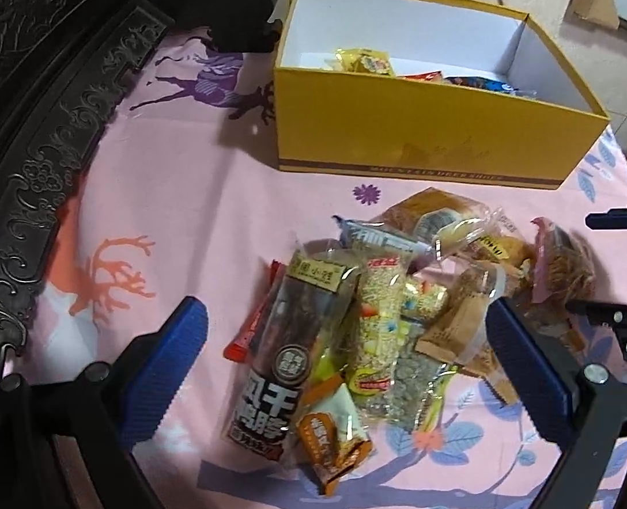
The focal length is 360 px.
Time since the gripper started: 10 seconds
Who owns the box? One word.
Unknown
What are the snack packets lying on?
A pink patterned cloth
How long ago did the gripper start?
The gripper started 10 seconds ago.
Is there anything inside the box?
Yes, a few packets
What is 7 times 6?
7 times 6 is 42.
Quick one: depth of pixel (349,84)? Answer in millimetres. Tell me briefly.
The camera sees pixel (349,84) at a depth of 244 millimeters.
